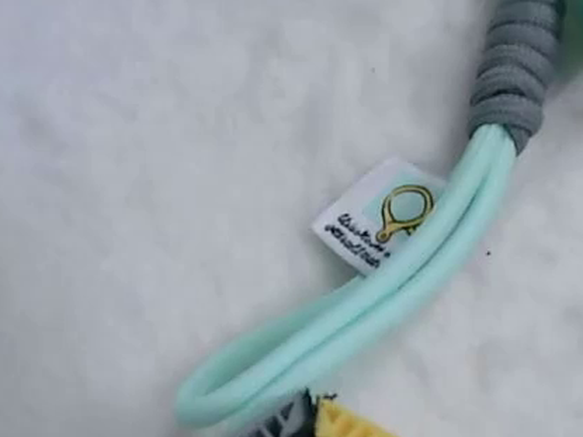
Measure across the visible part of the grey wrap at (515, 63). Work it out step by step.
Real span ≈ 1.9 cm
Edge pixels: (482, 55), (554, 74)
Span in pixels = √((554 - 482)² + (74 - 55)²) = 74 px
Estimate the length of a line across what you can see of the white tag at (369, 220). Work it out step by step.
Real span ≈ 3.2 cm
Edge pixels: (334, 253), (424, 171)
Span in pixels = √((424 - 334)² + (253 - 171)²) = 122 px
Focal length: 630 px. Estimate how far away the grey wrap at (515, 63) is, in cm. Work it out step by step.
Distance from the camera = focal length × real span / span in pixels = 630 × 1.9 / 74 = 16.2 cm
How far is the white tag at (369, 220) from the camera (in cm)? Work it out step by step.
Distance from the camera = focal length × real span / span in pixels = 630 × 3.2 / 122 = 16.5 cm
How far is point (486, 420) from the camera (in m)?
0.15
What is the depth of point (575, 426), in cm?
15.2
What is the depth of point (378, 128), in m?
0.17
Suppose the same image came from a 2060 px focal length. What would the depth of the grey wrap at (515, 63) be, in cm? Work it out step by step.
Distance from the camera = focal length × real span / span in pixels = 2060 × 1.9 / 74 = 52.9 cm
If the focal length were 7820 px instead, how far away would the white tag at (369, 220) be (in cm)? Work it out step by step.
Distance from the camera = focal length × real span / span in pixels = 7820 × 3.2 / 122 = 205.1 cm
